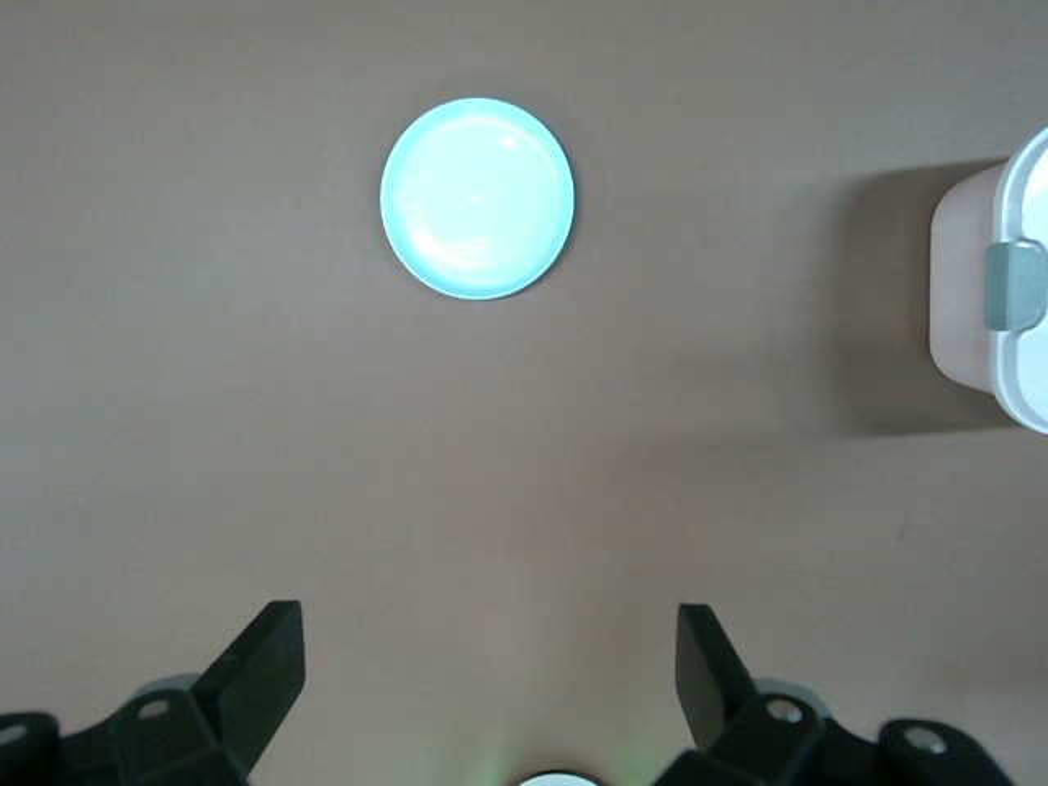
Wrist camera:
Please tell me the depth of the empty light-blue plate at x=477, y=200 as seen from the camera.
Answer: Looks like 61 cm.
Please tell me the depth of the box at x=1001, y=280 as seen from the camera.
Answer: Looks like 47 cm.
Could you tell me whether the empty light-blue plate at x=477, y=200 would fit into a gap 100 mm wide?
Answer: No
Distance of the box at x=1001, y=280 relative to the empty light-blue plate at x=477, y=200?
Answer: 44 cm
